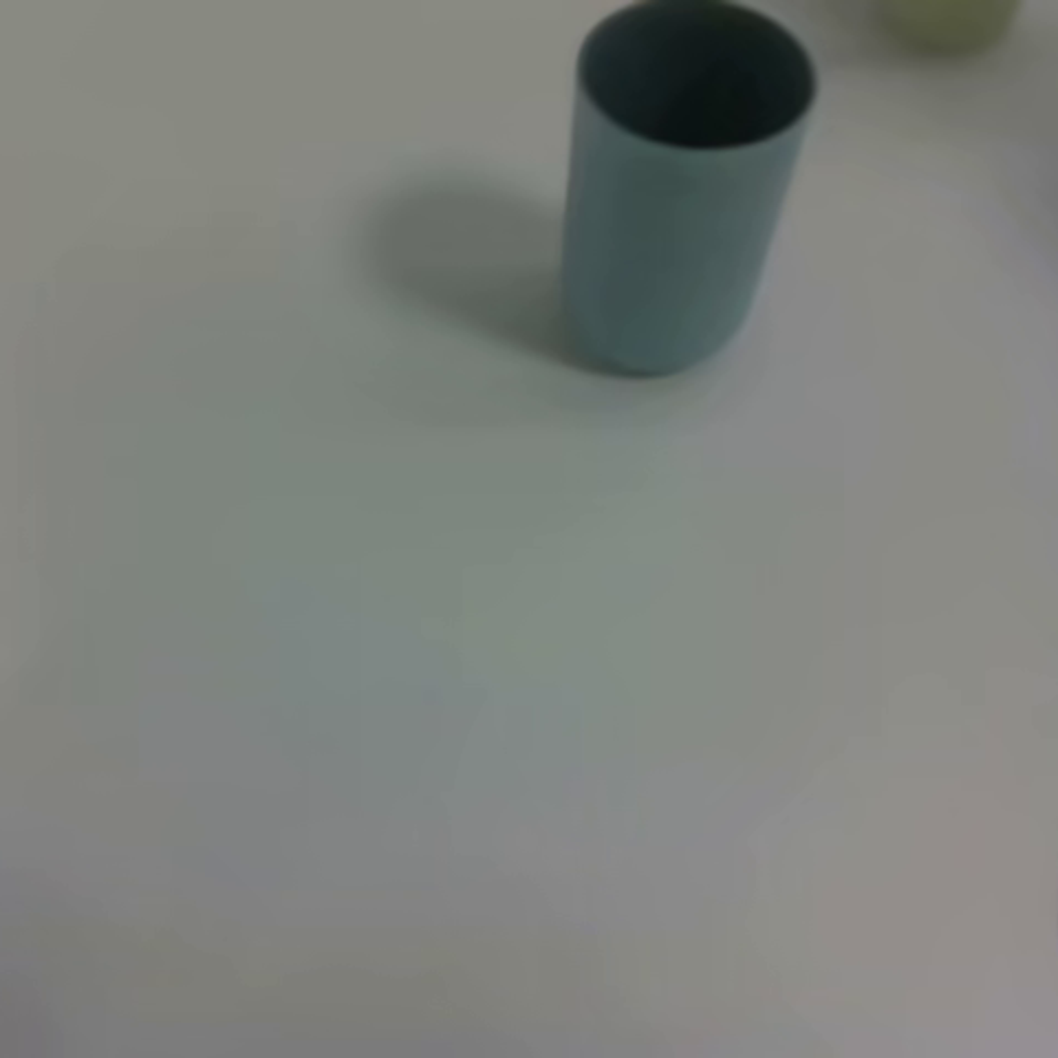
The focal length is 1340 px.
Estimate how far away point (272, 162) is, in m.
0.493
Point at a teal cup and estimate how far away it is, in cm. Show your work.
Location: (688, 188)
Opposite edges: (570, 177), (783, 197)
Size in the image = sqrt((783 - 570)^2 + (197 - 177)^2) = 214 px
Actual size ≈ 6.0 cm
Depth = focal length * actual size / size in the image = 1340 * 6.0 / 214 = 37.6 cm
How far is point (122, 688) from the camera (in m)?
0.353
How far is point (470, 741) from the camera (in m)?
0.342
